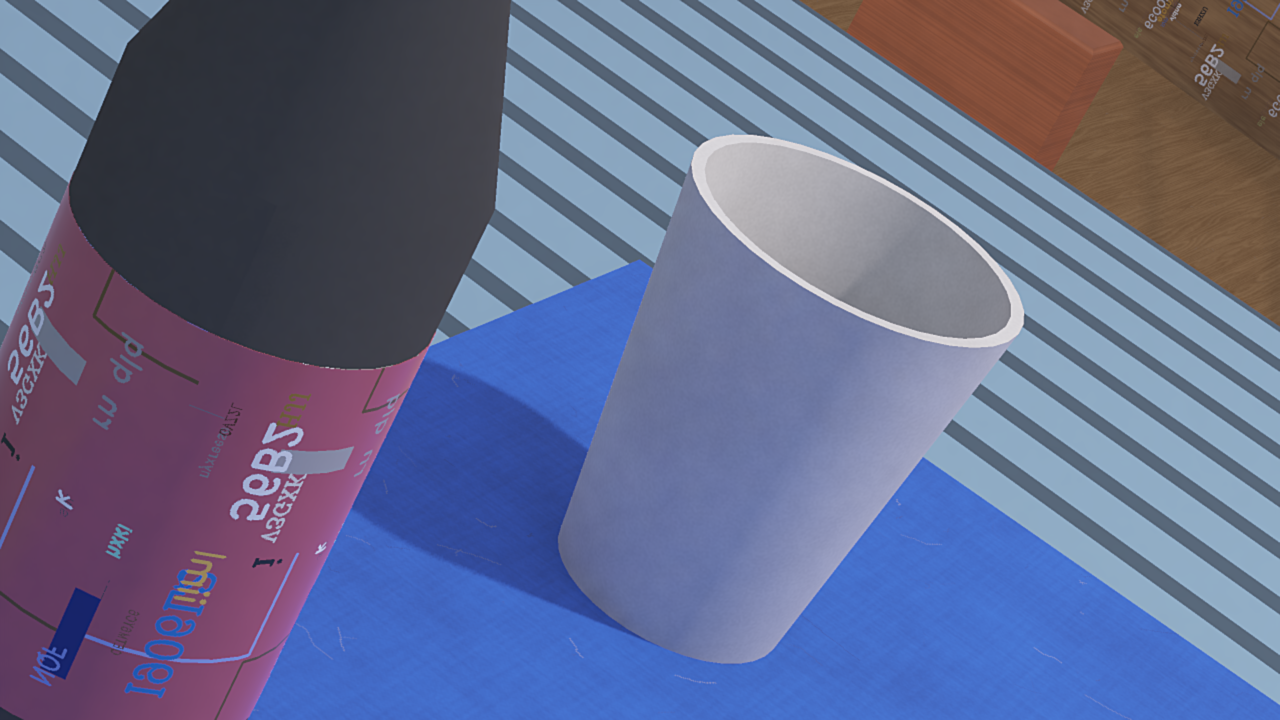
(1) Could you check which is nearer to the camera, the surface at column 182, row 89 or the cup at pixel column 774, row 393?
Solution: The surface at column 182, row 89
(2) Hey, which is nearer the camera, the surface at column 74, row 671 or the surface at column 445, row 318?
Solution: The surface at column 74, row 671
(3) What depth would a depth sensor at the camera report for the surface at column 688, row 61? Roughly is fine.
Solution: 970 mm
(4) How much further from the camera does the surface at column 623, row 25 appear to be than the surface at column 105, row 544? Roughly is fine.
Solution: 507 mm
